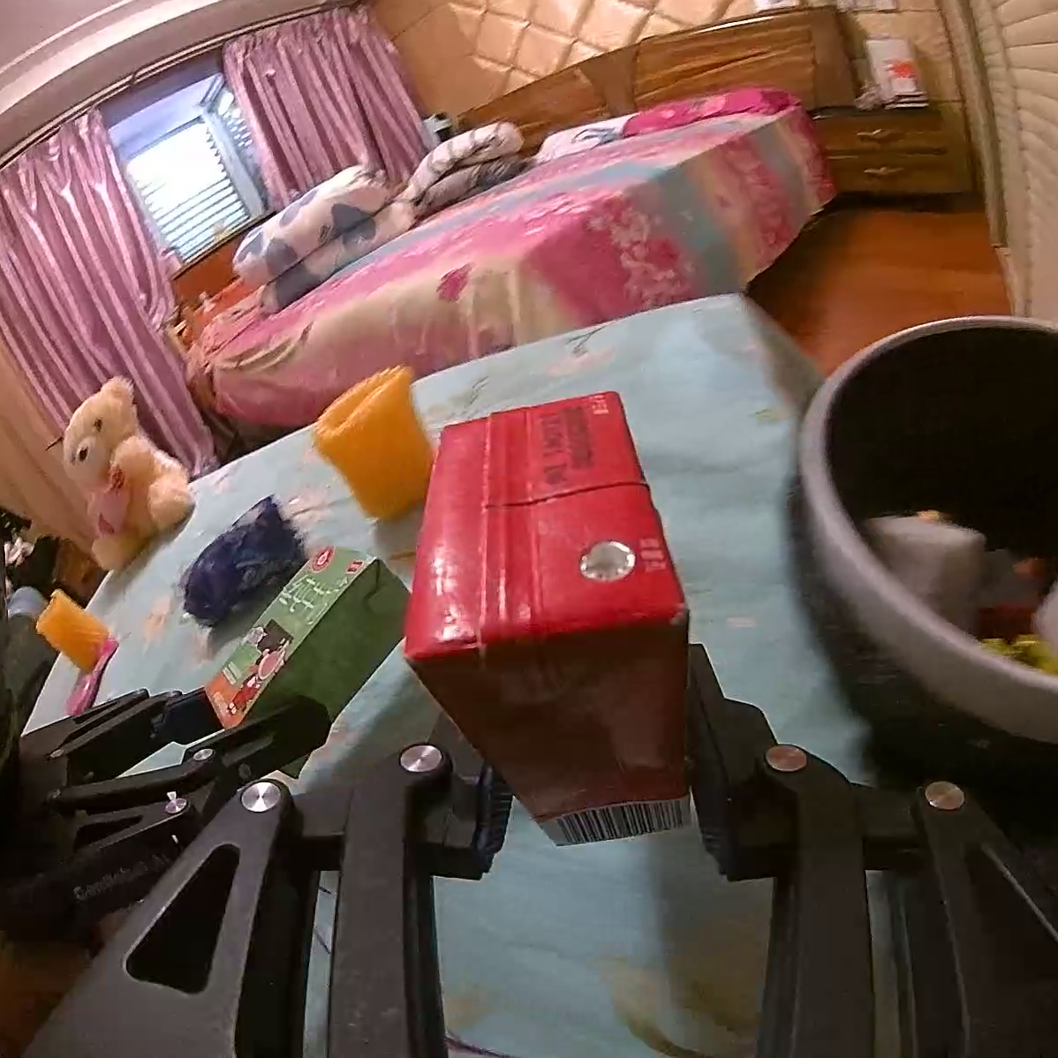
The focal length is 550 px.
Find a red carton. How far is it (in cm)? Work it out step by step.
Pixel: (548, 613)
Endpoints: (406, 655), (683, 601)
Size in the image = sqrt((683 - 406)**2 + (655 - 601)**2) = 282 px
True size ~ 3.3 cm
Depth = focal length * true size / size in the image = 550 * 3.3 / 282 = 6.4 cm
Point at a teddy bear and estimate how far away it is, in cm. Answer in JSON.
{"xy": [136, 486], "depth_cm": 42.4}
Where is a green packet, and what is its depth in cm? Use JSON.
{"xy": [332, 625], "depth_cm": 16.8}
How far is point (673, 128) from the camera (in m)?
1.530
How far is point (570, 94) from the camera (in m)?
1.983
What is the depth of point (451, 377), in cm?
39.7
